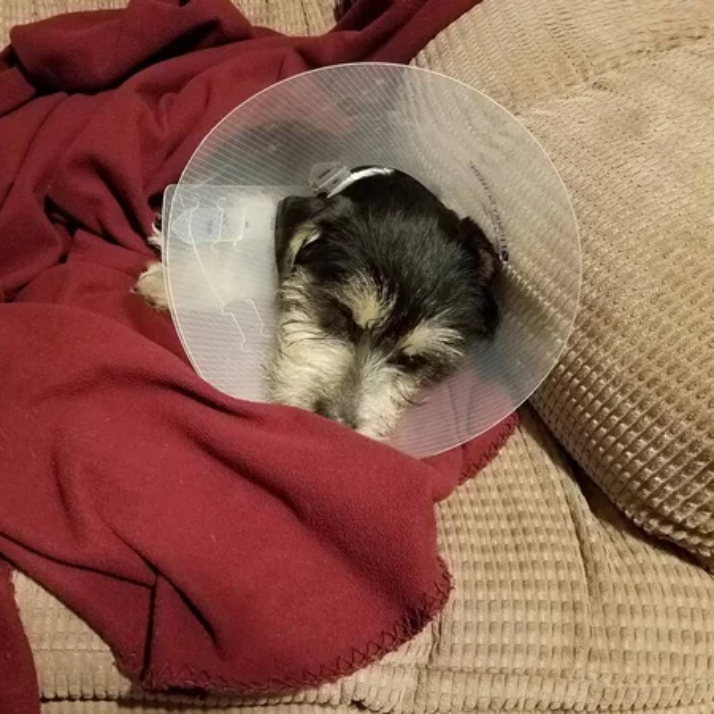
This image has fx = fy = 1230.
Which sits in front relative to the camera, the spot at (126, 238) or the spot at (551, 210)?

spot at (551, 210)

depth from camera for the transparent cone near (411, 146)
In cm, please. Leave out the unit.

92.5

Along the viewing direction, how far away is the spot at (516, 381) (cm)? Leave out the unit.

84.2

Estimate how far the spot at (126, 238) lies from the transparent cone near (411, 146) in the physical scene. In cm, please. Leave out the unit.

23.0

